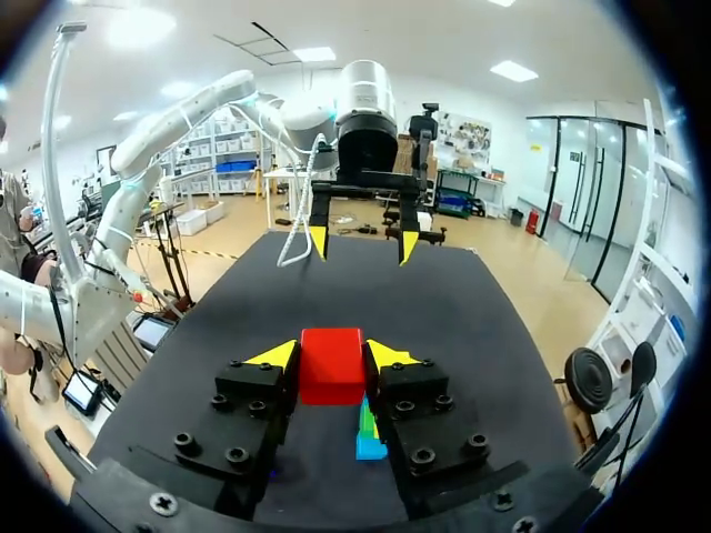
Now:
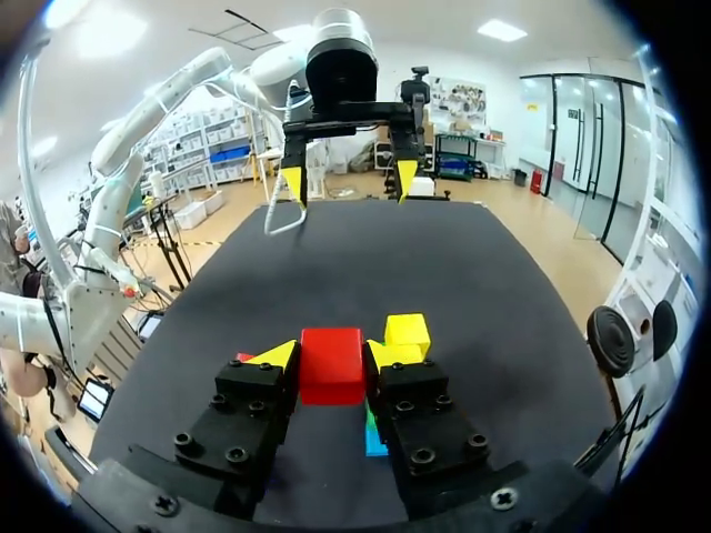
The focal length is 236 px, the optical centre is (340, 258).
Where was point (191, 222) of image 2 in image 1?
[190, 229]
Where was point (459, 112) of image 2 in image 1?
[463, 149]
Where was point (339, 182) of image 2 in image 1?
[339, 208]
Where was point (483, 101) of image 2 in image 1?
[488, 140]
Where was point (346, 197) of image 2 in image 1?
[345, 224]
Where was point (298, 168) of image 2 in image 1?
[323, 227]
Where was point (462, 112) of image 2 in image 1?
[466, 150]
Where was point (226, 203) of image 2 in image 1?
[226, 215]
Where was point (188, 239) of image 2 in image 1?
[186, 246]
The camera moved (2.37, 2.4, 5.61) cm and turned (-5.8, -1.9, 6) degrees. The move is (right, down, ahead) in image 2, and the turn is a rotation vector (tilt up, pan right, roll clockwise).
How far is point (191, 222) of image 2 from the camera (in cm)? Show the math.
In image 1: (190, 229)
Lens distortion: too large to triangulate
Depth ≈ 252.9 cm
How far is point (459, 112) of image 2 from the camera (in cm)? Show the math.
In image 1: (463, 149)
Lens distortion: too large to triangulate
Depth ≈ 332.1 cm
